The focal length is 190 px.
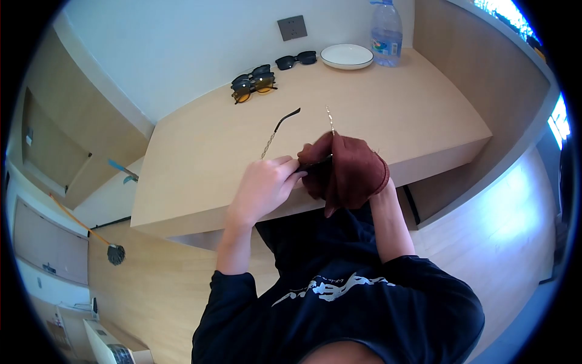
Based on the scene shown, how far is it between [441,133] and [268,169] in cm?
41.6

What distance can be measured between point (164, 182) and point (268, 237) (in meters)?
0.376

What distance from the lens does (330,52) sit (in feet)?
1.611

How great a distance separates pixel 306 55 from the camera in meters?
0.527

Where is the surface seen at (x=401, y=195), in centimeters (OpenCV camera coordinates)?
(71.2, 9.4, 103.2)

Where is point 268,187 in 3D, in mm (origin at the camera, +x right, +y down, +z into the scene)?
(-30, 10, 264)

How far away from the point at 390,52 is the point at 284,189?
0.519 meters

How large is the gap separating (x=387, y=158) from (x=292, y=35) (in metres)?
0.473

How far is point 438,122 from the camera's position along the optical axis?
1.115 ft

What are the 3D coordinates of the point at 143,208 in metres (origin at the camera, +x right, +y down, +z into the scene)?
(-0.433, 0.080, 0.424)

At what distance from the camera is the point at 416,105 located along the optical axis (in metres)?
0.368

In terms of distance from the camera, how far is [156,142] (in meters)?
0.554

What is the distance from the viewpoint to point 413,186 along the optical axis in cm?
88.0

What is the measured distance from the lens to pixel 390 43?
0.375 metres

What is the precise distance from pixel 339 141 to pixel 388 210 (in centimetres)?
15.5

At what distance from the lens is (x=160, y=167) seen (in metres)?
0.481

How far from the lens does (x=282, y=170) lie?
0.269 metres
